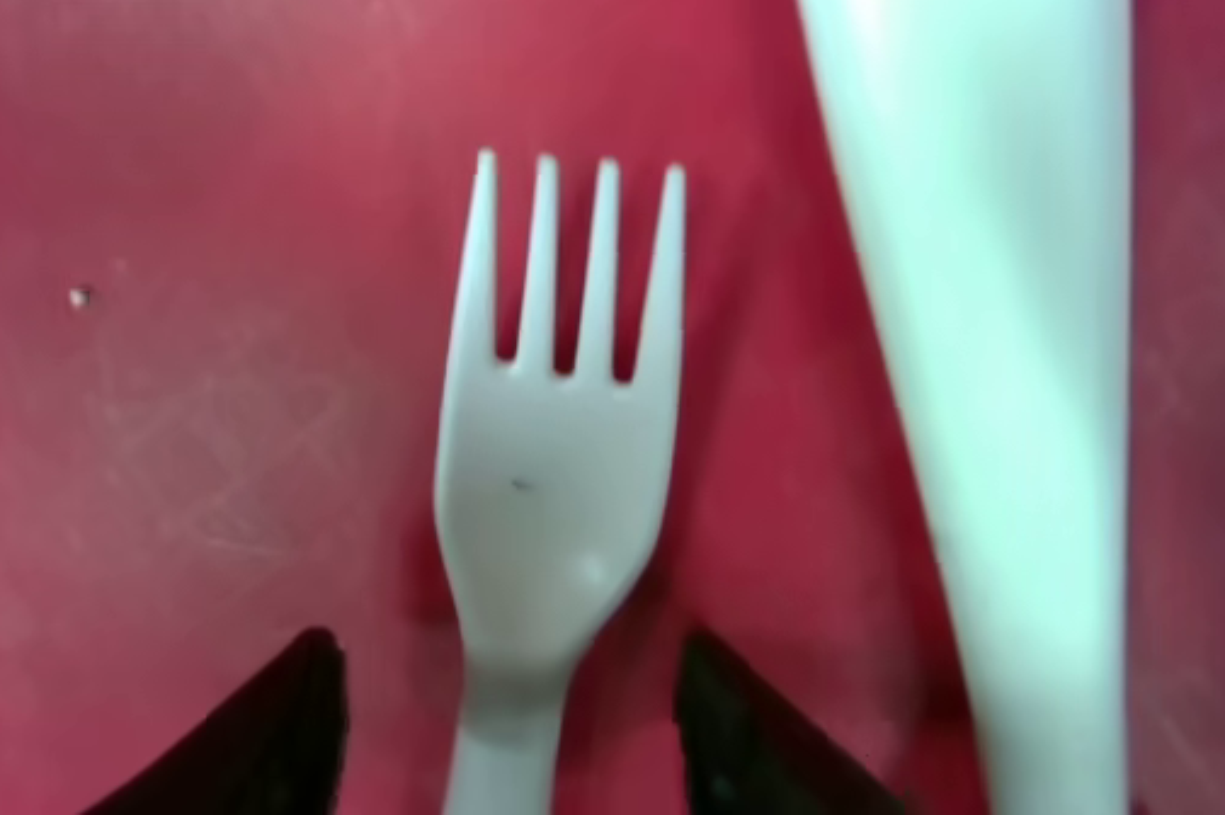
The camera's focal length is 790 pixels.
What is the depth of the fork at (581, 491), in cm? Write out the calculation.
Real size ≈ 2.5 cm
Endpoints: (435, 479), (662, 498)
Size in the image = √((662 − 435)² + (498 − 479)²) = 228 px
Distance from the camera = focal length × real size / size in the image = 790 × 2.5 / 228 = 8.7 cm
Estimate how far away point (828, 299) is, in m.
0.077
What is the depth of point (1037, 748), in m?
0.078
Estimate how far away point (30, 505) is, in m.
0.115
